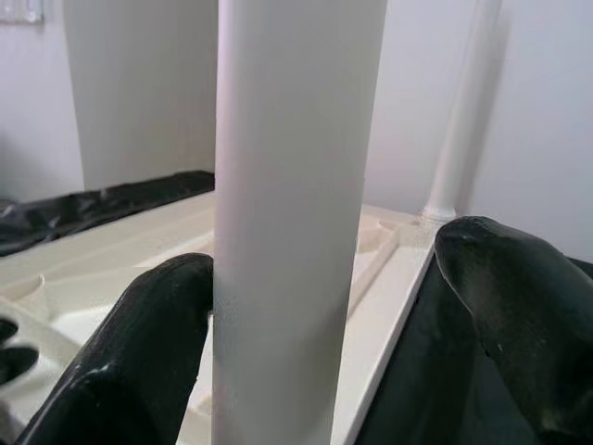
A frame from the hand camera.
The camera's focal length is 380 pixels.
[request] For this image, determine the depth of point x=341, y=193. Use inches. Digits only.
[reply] 3.2
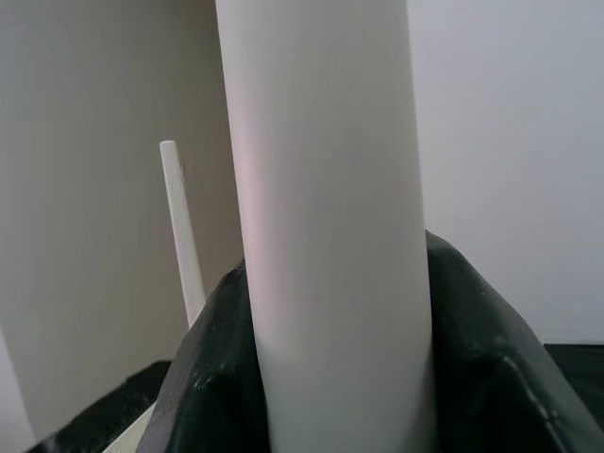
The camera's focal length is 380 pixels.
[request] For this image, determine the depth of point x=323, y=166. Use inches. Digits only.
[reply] 2.3
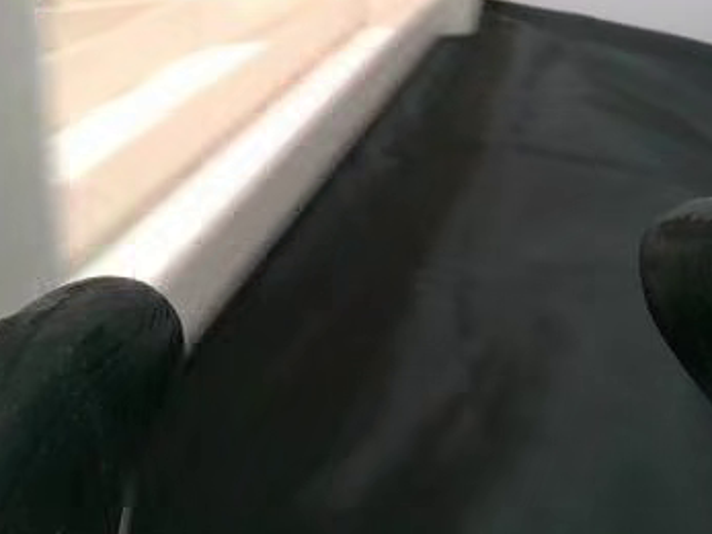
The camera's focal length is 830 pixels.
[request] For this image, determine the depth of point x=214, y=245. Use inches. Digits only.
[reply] 9.5
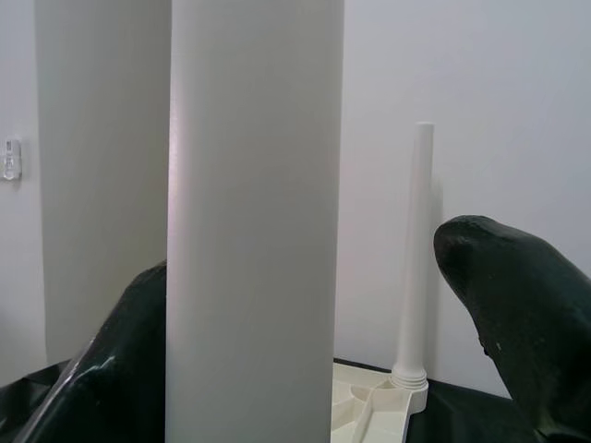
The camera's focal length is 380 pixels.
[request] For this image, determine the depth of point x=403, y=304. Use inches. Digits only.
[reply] 21.0
